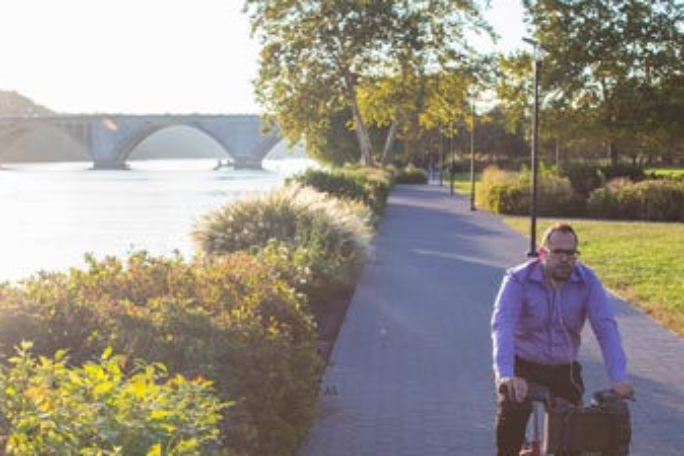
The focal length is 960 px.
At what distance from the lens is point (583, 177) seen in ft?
115

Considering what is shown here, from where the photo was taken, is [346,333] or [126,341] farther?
[346,333]

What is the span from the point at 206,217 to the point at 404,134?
194 ft

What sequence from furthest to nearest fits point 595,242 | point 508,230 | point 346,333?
point 508,230, point 595,242, point 346,333

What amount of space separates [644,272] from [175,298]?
12.5 meters

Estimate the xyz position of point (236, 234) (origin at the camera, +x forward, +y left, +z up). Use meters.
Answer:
(16.86, 1.85, -0.12)

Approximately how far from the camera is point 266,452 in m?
5.90

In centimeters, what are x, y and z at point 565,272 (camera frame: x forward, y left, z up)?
(470, -109, -22)

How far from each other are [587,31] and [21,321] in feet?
129

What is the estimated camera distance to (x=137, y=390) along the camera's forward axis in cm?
357

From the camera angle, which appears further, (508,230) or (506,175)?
(506,175)

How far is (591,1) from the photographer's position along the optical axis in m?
42.9

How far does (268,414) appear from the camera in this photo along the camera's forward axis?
6118 millimetres

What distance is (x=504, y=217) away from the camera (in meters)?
34.8

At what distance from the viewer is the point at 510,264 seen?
1997 centimetres

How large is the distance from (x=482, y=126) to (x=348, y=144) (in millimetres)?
10632

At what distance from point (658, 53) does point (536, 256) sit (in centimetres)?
4031

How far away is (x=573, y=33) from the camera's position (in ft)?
139

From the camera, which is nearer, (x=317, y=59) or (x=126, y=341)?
(x=126, y=341)

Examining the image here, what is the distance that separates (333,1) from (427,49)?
444cm

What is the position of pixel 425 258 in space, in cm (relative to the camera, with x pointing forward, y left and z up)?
(2162, -187, -70)

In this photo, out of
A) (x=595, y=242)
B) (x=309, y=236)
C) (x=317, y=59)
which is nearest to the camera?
(x=309, y=236)

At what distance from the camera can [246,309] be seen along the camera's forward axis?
7.29m
